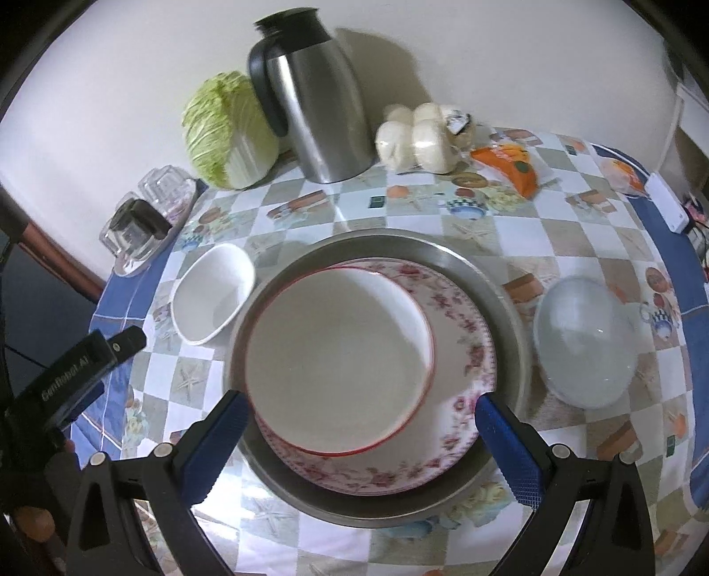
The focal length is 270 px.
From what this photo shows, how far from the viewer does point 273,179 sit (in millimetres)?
424

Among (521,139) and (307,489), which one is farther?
(521,139)

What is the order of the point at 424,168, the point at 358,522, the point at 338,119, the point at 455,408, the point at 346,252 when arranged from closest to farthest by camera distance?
the point at 358,522, the point at 455,408, the point at 346,252, the point at 338,119, the point at 424,168

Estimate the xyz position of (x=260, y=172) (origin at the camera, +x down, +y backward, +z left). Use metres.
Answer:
(-0.236, -0.392, 0.166)

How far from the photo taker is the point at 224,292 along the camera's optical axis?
0.318 m

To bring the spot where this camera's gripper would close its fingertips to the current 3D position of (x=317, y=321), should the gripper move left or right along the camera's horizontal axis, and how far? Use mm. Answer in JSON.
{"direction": "left", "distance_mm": 30}

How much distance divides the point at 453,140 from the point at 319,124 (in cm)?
18.9

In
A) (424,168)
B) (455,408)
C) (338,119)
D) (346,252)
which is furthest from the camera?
(424,168)

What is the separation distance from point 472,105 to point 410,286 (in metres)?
0.399

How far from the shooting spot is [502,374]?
0.174 metres

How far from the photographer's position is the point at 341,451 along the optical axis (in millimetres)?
128

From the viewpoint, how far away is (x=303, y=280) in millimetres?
178

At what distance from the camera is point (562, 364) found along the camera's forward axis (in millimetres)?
203

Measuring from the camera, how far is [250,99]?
11.41 inches

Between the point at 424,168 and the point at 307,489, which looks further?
the point at 424,168

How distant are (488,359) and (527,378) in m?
0.033

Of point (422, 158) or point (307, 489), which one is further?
point (422, 158)

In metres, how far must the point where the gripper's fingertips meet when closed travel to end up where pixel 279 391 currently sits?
0.063

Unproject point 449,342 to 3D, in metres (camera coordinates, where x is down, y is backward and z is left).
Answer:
(0.023, -0.204, -0.071)

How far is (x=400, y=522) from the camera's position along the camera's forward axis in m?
0.133

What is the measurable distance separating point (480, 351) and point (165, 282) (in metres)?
0.459

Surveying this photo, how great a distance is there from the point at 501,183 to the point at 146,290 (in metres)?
0.600

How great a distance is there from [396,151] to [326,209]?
0.124 m

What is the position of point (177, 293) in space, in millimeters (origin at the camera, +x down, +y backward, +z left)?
(-22, -264, 209)

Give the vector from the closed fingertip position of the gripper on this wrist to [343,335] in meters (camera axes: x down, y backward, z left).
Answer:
(-0.021, -0.059, 0.012)

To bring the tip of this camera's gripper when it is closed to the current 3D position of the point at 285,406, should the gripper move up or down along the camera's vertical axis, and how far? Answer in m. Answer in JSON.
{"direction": "down", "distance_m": 0.021}

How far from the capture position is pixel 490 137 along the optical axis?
0.362 meters
